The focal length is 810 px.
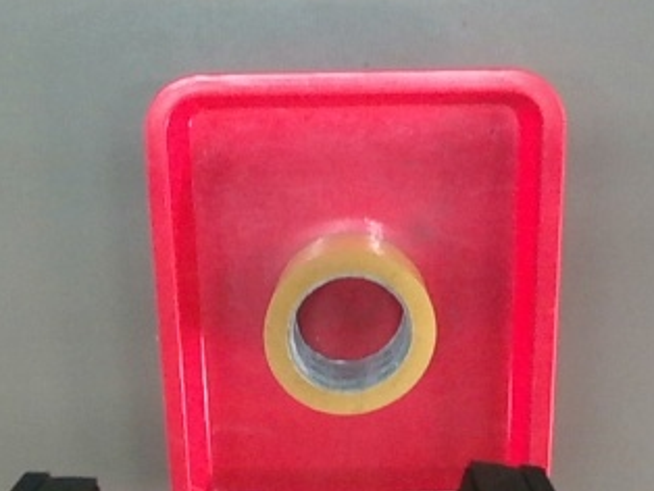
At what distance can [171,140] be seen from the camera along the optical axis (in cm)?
51.6

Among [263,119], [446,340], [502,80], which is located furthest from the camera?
[446,340]

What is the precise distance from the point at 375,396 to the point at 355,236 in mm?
107

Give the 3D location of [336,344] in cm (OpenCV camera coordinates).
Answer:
(0.7, 7.0, 57.2)

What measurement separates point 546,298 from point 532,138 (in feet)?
0.347

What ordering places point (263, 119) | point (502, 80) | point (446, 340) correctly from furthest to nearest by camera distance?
point (446, 340)
point (263, 119)
point (502, 80)

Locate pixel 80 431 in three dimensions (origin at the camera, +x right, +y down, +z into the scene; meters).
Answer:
(-0.182, 0.137, 0.596)

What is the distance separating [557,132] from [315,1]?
17.5cm

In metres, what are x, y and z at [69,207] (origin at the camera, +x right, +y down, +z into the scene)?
(-0.177, -0.027, 0.555)

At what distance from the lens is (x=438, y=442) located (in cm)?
58.7

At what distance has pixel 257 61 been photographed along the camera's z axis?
52.6cm

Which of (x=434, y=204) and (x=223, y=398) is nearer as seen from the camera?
(x=434, y=204)

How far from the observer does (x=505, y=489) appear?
18.3 cm

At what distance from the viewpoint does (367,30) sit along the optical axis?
51.9cm

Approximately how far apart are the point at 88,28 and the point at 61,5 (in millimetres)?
22

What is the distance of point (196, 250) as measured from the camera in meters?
0.557

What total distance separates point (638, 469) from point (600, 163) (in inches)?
9.07

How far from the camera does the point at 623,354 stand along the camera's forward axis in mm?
568

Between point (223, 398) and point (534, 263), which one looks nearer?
point (534, 263)

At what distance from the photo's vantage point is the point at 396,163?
0.539m

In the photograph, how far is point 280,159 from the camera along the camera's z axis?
540mm

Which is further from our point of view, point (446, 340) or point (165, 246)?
point (446, 340)

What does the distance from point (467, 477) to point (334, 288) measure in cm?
37.3
